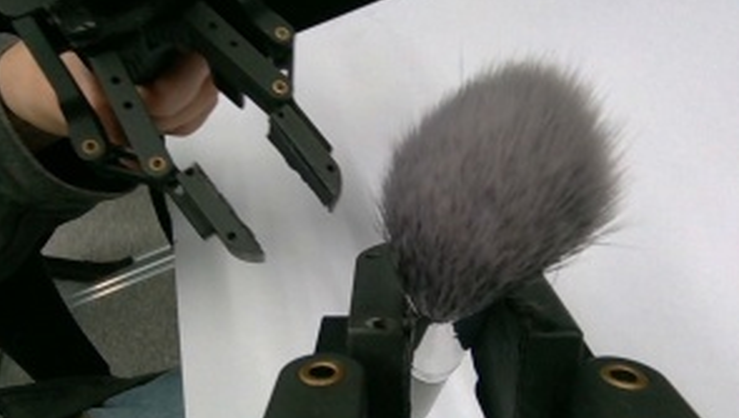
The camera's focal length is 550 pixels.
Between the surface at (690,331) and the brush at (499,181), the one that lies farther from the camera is the surface at (690,331).
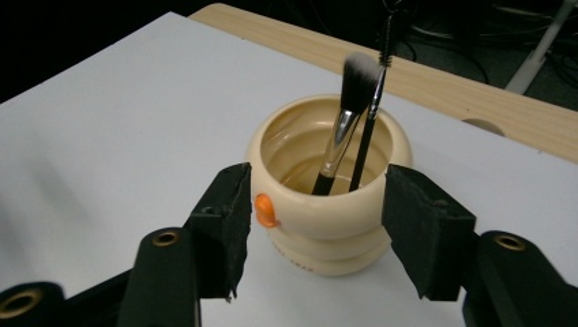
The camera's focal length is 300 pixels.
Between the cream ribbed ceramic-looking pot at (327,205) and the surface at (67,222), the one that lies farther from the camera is the surface at (67,222).
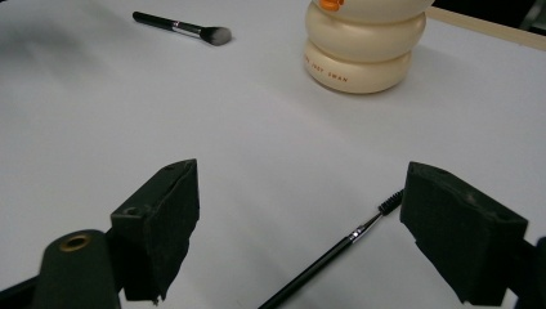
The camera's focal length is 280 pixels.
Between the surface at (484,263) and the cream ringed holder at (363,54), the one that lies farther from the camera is the cream ringed holder at (363,54).
